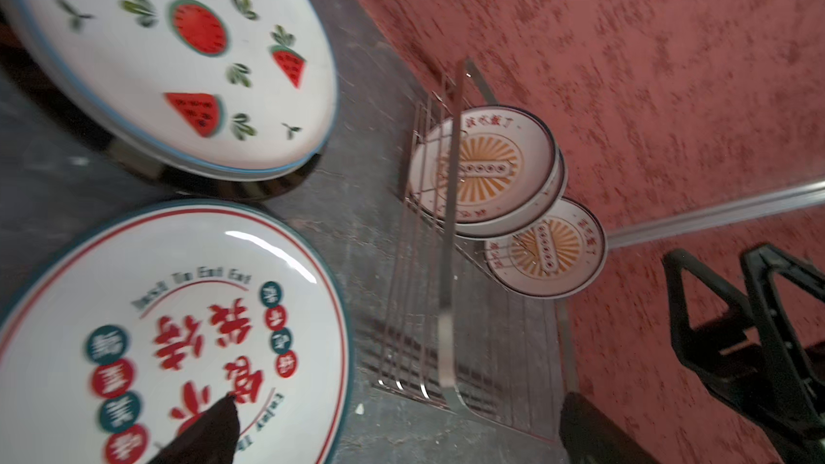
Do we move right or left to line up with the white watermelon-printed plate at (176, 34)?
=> left
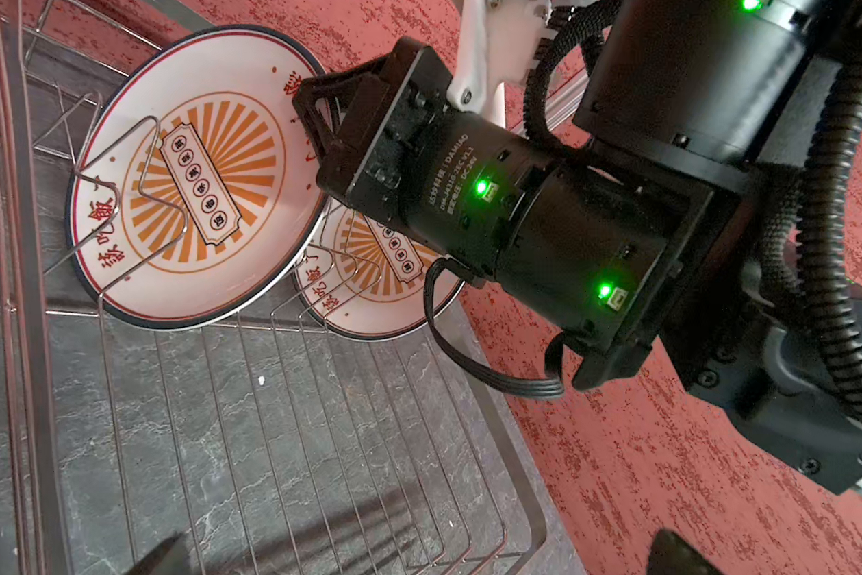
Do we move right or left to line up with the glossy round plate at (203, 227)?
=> left
